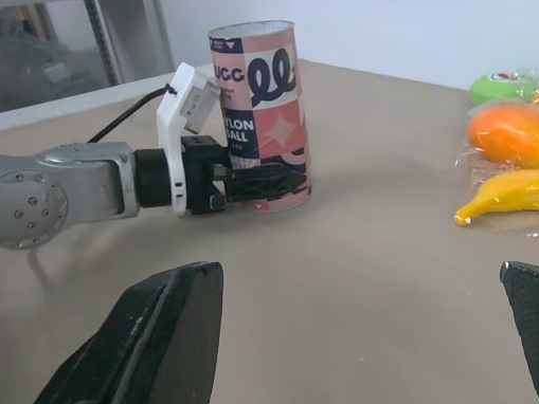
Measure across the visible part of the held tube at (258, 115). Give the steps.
Actual span ≈ 6.7 cm
Endpoints: (223, 120), (302, 110)
Span in the image = √((302 − 223)² + (120 − 110)²) = 80 px
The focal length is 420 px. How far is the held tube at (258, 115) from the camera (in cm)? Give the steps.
Distance = focal length × actual span / span in the image = 420 × 6.7 / 80 = 35.2 cm
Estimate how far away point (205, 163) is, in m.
0.342
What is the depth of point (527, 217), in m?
0.343
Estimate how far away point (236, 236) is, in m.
0.340
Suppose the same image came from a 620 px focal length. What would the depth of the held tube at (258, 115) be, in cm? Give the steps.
Distance = focal length × actual span / span in the image = 620 × 6.7 / 80 = 51.9 cm
